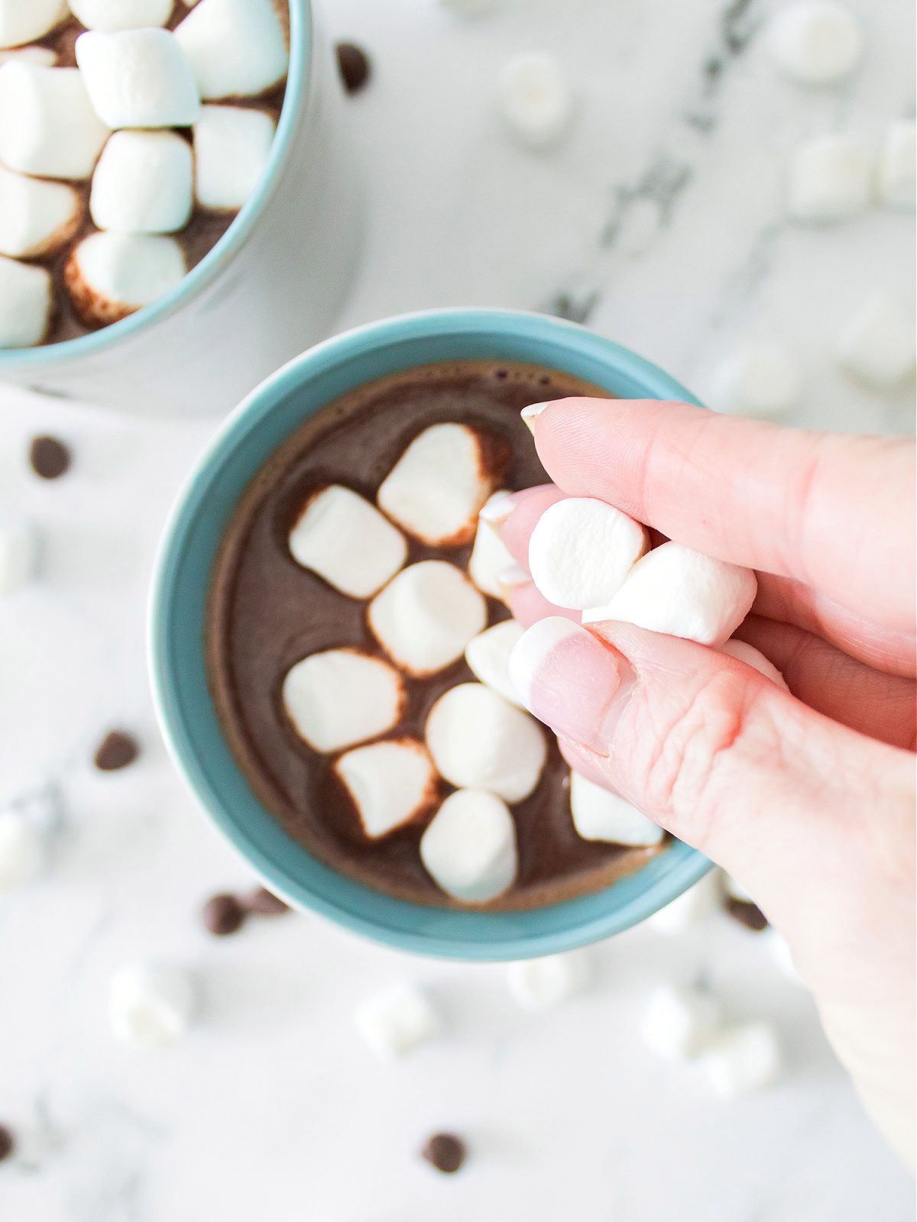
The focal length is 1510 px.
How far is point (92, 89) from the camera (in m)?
0.188
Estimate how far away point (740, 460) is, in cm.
17.4
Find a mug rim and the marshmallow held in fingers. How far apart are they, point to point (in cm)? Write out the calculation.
Mug rim: pixel (212, 777), depth ≈ 20.0 cm
Marshmallow held in fingers: pixel (682, 596), depth ≈ 17.9 cm
Offset across the image ≈ 6.4 cm
Depth offset = 20.0 − 17.9 = 2.1 cm
Straight-line distance = √(offset across the image² + depth offset²) = √(6.4² + 2.1²) = 6.7 cm
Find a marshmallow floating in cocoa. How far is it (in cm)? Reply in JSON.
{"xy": [444, 483], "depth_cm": 20.9}
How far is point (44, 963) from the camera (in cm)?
23.5
